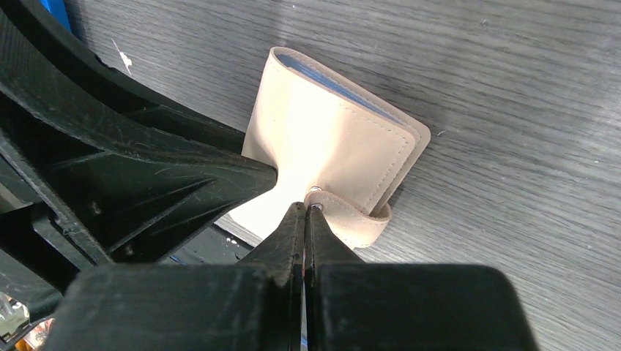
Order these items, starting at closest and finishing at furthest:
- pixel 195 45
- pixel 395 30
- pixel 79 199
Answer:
pixel 79 199
pixel 395 30
pixel 195 45

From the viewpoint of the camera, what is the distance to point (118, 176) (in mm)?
107

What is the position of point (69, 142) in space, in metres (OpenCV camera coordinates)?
(-0.069, -0.010, 0.089)

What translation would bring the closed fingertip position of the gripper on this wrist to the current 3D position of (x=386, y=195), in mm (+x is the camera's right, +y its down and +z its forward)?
(35, -9, -13)

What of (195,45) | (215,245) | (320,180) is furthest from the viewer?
(215,245)

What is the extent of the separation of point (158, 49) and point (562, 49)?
195 mm

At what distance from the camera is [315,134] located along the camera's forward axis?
133mm

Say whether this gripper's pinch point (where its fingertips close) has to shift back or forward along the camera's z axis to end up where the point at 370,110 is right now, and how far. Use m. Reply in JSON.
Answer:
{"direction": "back", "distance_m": 0.027}

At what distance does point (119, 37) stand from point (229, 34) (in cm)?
9.2

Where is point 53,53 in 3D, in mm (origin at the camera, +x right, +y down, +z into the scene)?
(-82, -39, 99)

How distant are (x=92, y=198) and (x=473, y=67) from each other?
0.462 ft

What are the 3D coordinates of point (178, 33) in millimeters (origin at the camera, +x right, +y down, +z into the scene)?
(-74, -80, 174)

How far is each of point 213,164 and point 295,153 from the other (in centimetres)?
3.7

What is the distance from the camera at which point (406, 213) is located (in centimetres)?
15.3

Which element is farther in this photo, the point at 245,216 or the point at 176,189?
the point at 245,216

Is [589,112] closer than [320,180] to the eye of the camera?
Yes

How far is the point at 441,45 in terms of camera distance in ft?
0.377

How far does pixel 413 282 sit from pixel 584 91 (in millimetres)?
109

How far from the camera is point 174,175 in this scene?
122mm

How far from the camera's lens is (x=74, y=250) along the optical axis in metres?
0.102

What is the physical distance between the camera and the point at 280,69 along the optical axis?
0.416ft

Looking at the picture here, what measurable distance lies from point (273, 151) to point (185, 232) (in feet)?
0.180

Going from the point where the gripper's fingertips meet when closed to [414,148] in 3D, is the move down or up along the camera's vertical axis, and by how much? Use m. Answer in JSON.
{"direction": "up", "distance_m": 0.029}

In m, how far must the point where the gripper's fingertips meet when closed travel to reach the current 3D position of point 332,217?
0.013

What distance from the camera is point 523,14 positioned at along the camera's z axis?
10.0cm

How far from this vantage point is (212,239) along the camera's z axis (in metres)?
0.247

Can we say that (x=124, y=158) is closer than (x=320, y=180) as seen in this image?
Yes
